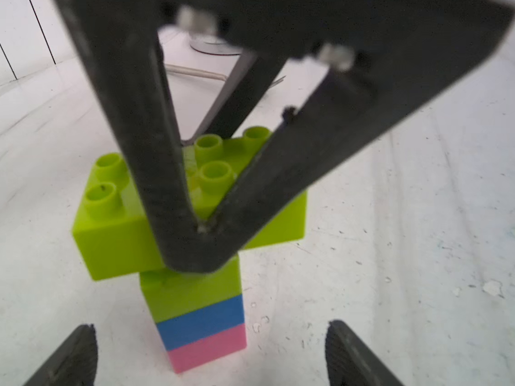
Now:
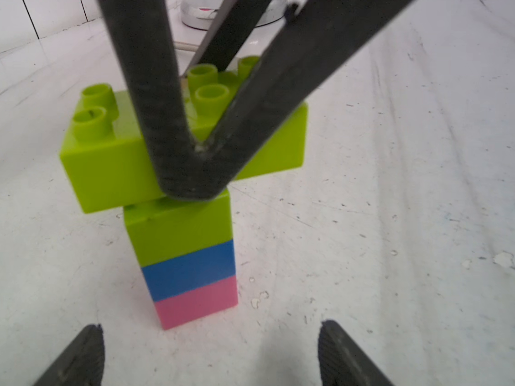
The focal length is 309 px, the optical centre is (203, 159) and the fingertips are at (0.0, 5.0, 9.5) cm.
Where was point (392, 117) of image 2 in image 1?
[391, 144]
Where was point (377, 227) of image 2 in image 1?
[372, 255]
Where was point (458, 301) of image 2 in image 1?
[447, 328]
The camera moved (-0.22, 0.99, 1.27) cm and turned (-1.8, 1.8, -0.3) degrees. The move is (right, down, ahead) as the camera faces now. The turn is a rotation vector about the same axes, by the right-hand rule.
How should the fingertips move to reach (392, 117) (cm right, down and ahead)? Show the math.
Same point in image 1: (391, 144)
Lens distortion: small, but non-square pixels can throw off triangulation
Estimated depth: about 20.5 cm
Right of the camera: about 12.5 cm
Down from the camera: about -2.6 cm
Offset = (right, down, depth) - fingertips = (12.5, -2.6, 20.5) - (0.0, 5.0, 9.5) = (12.5, -7.6, 11.0) cm
Between the fingers? no
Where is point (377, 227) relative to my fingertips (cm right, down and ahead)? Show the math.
Same point in image 1: (372, 255)
Lens distortion: small
Corrected for the turn = (372, 255) rotated by (1.8, -1.8, 0.3) degrees = (358, 244)
Disparity in x = 358 - 377 = -19 px
Pixels from centre = 358 - 203 = 155 px
Depth = (focal length * move right - pixels from centre * move ahead) / disparity = (309 * (-0.22) - 155 * 1.27) / (-19) = (-67.98 - 196.85) / (-19) = -264.83 / (-19) = 13.9 cm
Right of the camera: about 7.8 cm
Down from the camera: about 2.9 cm
Offset = (right, down, depth) - fingertips = (7.8, 2.9, 13.9) - (0.0, 5.0, 9.5) = (7.8, -2.1, 4.4) cm
Between the fingers? no
